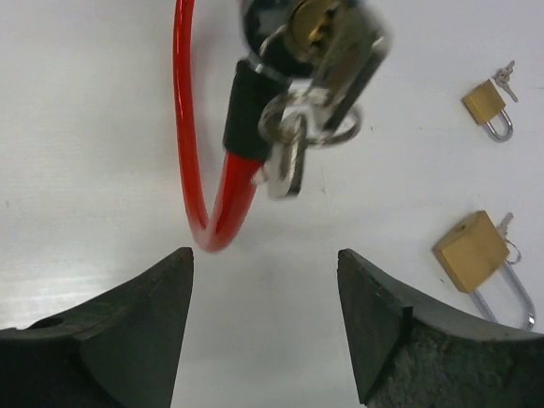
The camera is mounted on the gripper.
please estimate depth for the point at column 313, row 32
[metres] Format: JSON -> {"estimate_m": 0.072}
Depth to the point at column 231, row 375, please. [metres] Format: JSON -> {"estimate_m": 0.237}
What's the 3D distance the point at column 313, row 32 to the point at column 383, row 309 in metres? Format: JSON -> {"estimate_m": 0.066}
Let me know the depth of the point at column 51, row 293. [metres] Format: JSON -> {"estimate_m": 0.216}
